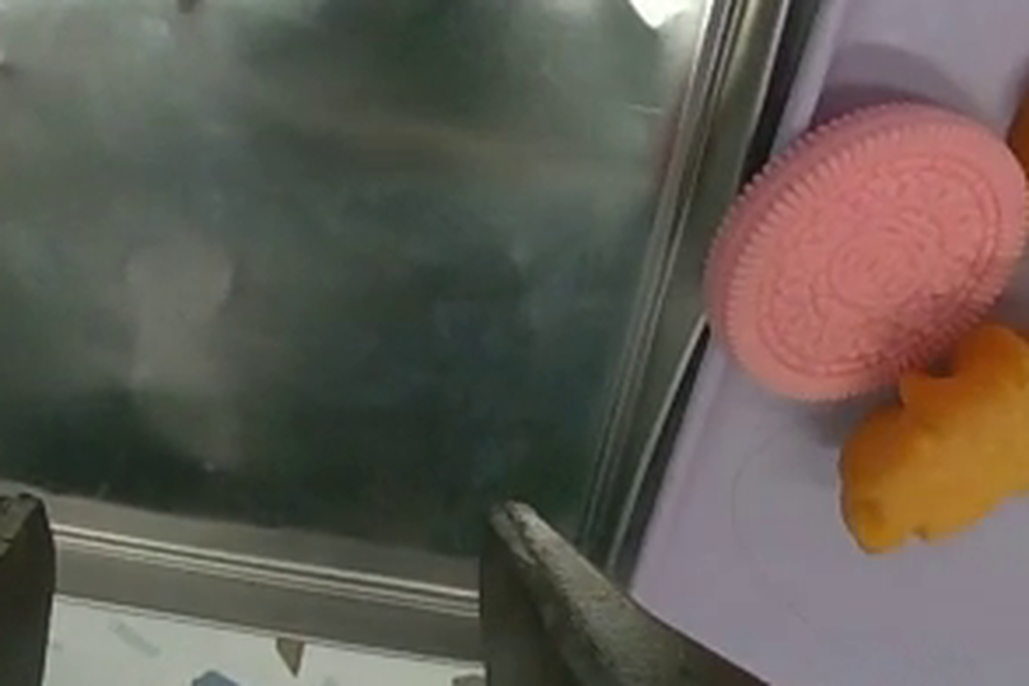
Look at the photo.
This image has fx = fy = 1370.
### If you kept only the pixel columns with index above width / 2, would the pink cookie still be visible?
yes

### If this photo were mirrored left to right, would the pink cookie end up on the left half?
yes

